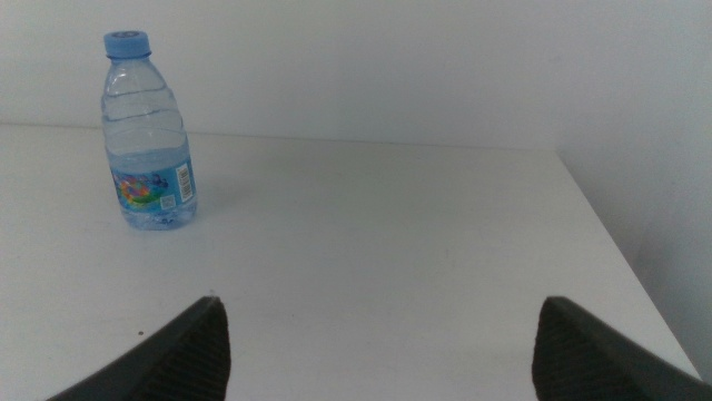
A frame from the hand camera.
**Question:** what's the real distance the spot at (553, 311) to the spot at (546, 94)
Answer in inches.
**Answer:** 21.1

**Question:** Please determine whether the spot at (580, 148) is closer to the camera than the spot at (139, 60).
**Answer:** Nope

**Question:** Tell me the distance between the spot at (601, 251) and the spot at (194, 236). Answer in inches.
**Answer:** 13.9

